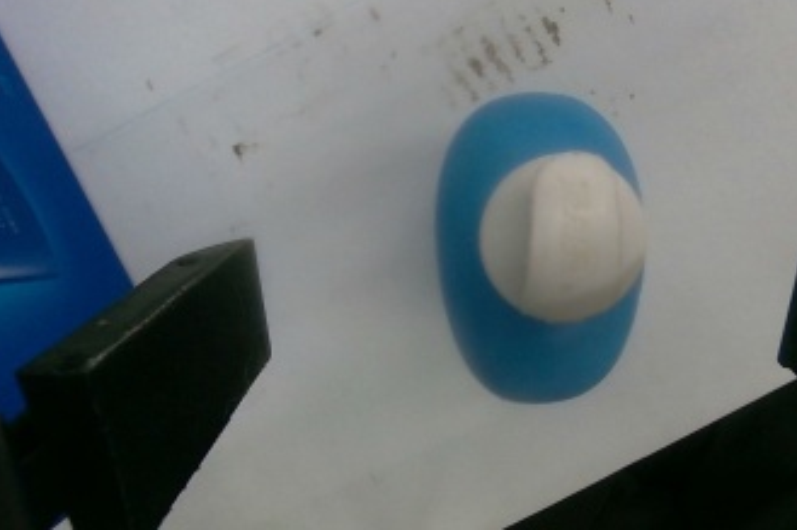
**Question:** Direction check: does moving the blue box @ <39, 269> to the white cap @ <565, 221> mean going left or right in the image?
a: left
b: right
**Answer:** b

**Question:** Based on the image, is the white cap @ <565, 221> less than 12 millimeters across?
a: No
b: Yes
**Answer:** a

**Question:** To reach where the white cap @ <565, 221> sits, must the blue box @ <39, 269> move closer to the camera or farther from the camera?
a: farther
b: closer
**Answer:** b

